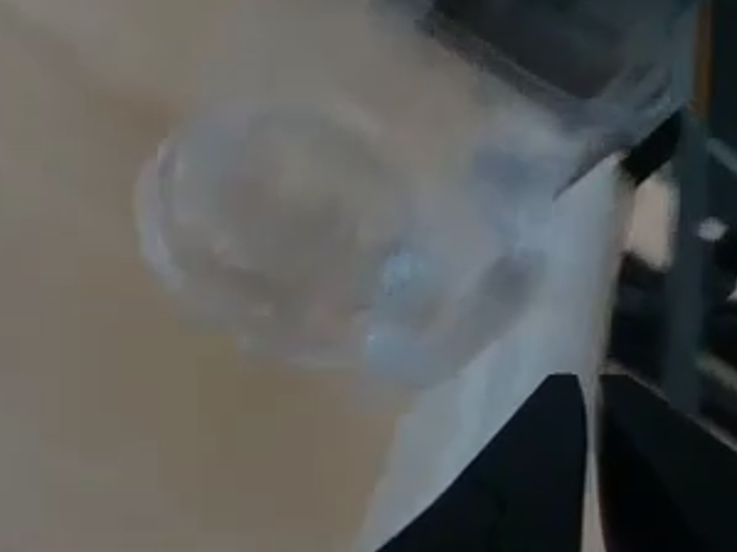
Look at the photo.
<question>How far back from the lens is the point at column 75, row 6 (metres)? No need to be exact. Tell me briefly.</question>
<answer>0.19 m from the camera.</answer>
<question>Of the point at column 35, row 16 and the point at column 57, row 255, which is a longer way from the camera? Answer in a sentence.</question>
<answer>The point at column 35, row 16, it's more distant.</answer>
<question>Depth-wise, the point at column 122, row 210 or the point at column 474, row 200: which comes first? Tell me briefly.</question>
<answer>Closer: the point at column 122, row 210</answer>
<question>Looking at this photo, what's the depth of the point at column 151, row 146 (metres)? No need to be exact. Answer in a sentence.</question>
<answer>It's about 0.18 m away.</answer>
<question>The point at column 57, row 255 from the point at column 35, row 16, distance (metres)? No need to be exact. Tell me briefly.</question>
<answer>0.06 m or so.</answer>
